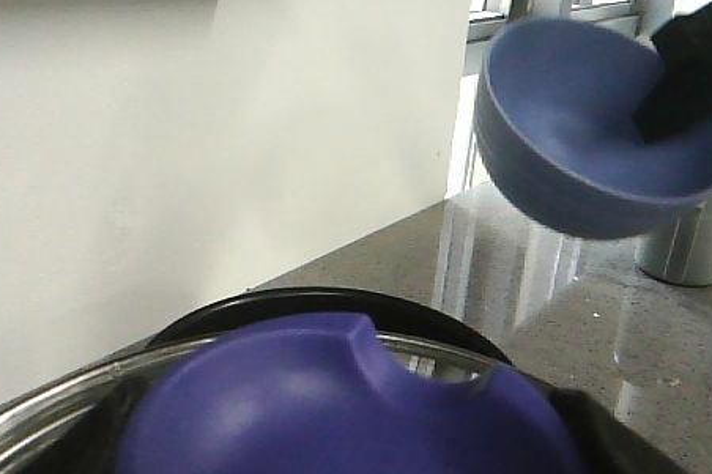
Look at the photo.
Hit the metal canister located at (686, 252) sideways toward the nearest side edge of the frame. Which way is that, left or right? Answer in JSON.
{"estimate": "right"}
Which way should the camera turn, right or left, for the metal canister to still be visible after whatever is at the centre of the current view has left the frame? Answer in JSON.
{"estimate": "right"}
